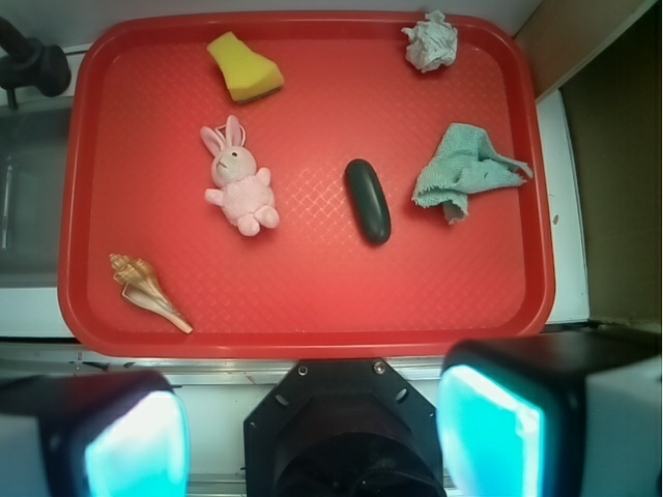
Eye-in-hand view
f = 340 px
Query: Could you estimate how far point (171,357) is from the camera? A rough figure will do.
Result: around 26 centimetres
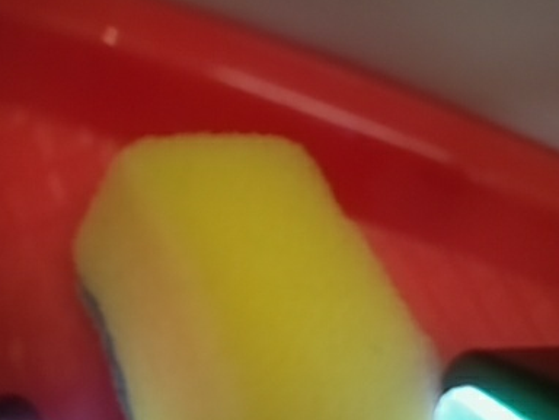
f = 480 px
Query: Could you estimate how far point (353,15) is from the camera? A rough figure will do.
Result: around 11 centimetres
